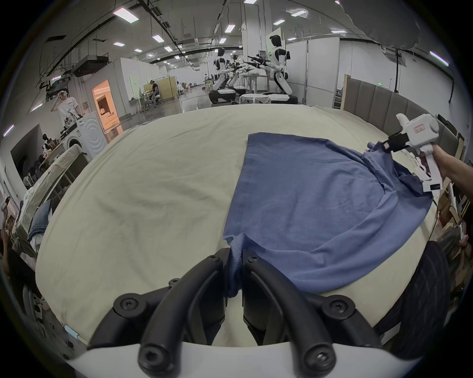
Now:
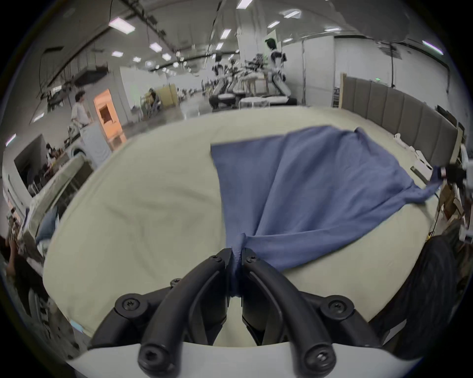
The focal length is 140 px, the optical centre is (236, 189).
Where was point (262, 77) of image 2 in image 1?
[264, 74]
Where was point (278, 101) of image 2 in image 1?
[279, 98]
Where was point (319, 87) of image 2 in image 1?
[321, 88]
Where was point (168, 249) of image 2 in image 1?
[163, 251]
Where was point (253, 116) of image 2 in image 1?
[255, 111]
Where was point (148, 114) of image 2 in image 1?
[146, 106]
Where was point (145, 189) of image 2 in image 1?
[140, 183]
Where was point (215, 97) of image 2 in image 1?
[215, 92]
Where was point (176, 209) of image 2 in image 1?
[173, 207]
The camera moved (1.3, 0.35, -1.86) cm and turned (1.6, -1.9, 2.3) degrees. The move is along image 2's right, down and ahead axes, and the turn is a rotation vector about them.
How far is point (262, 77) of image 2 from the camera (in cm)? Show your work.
In image 1: (264, 74)
Lens distortion: too large to triangulate
Depth ≈ 284.9 cm
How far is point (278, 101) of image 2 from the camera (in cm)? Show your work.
In image 1: (279, 98)
Lens distortion: too large to triangulate
Depth ≈ 212.2 cm
